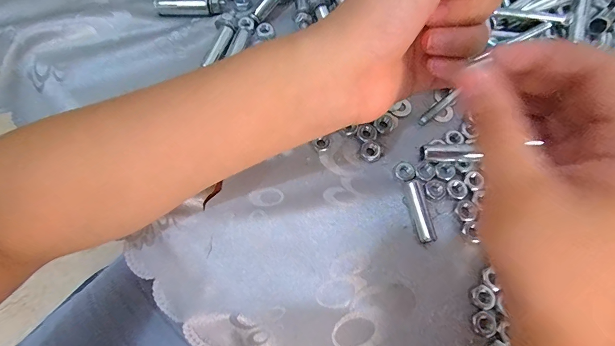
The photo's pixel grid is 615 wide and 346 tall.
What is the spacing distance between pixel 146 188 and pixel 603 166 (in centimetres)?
19.4

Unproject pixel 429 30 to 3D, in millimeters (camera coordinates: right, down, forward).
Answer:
(61, -72, 172)

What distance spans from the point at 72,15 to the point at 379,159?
0.26 meters

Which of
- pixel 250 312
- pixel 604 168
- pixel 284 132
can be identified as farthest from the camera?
pixel 250 312

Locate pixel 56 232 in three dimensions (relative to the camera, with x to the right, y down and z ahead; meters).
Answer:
(-0.135, 0.032, 0.178)

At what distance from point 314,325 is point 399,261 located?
0.06 m

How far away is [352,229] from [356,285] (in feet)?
0.11

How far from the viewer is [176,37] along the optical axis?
25.6 cm

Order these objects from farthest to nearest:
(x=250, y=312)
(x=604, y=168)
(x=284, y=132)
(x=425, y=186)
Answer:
(x=425, y=186)
(x=250, y=312)
(x=284, y=132)
(x=604, y=168)

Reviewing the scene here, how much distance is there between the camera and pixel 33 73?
245 mm

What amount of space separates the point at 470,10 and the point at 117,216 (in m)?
0.21

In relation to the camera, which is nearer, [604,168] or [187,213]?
[604,168]

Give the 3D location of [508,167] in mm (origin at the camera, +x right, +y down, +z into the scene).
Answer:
(78, -2, 135)

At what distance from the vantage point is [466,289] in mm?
208

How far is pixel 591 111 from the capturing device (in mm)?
127

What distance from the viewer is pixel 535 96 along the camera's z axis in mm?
137

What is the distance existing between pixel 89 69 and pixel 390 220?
244 millimetres

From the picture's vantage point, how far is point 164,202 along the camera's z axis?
187 millimetres

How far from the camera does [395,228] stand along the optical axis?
219mm

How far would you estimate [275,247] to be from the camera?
0.21 m

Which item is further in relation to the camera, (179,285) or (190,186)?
(179,285)

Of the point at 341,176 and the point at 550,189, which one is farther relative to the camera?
the point at 341,176

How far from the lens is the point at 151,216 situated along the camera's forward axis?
19.7cm
